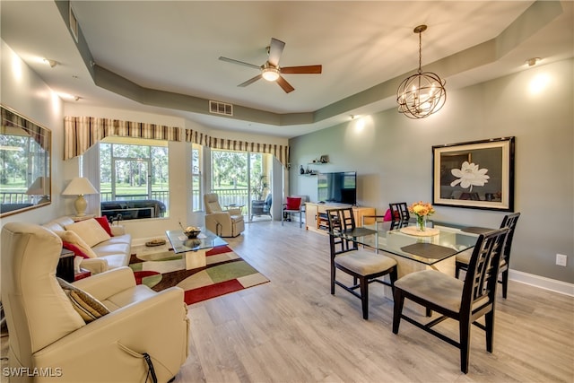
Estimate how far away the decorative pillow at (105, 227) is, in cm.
359.2
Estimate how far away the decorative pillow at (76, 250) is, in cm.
231.8
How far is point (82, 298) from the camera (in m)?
1.22
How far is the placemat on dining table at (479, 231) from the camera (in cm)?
273.3
